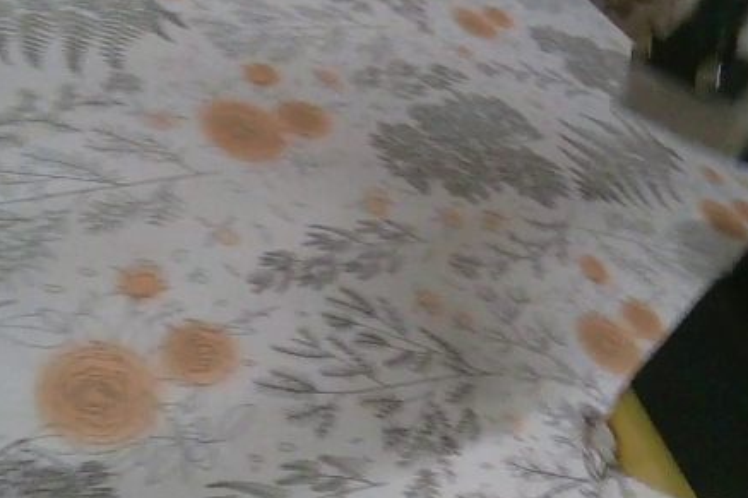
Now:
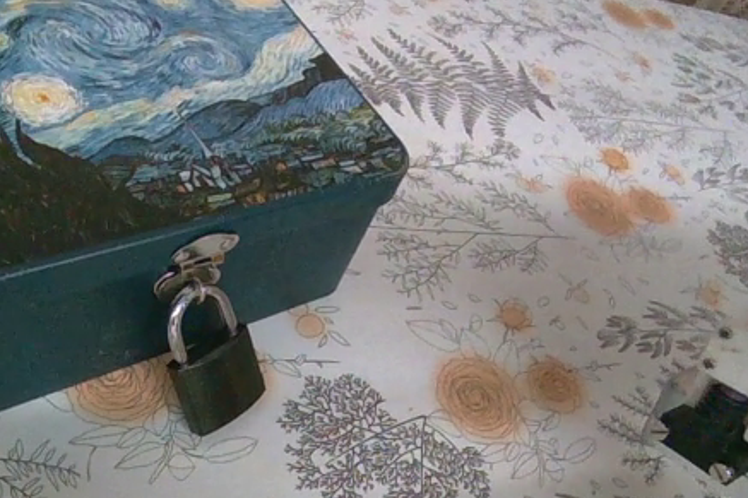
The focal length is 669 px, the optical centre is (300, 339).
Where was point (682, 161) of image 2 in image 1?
[336, 65]
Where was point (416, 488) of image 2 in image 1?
out of view
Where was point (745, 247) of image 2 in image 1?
[411, 145]
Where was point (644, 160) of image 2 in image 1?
[294, 69]
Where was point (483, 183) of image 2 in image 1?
[96, 129]
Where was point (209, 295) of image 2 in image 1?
out of view
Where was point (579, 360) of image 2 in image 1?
[228, 314]
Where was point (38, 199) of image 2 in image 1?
out of view
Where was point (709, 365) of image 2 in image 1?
moved
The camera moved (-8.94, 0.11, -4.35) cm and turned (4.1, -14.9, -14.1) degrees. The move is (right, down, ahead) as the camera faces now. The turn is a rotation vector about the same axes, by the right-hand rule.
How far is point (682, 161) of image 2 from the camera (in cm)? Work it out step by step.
In image 1: (336, 65)
Lens distortion: small
Corrected for the turn = (336, 65) rotated by (-4.1, 14.9, 14.1) degrees = (576, 143)
Parallax in x = 576 − 682 = -106 px
Pixels from centre = 576 − 300 = 276 px
Depth = (focal length × move right − pixels from centre × move ahead) / parallax = (669 × (-8.94) − 276 × (-4.35)) / (-106) = (-5980.86 − (-1200.6)) / (-106) = -4780.26 / (-106) = 45.1 cm
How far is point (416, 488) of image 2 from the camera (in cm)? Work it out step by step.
In image 1: out of view, so can't triangulate
Depth ≈ 25.2 cm
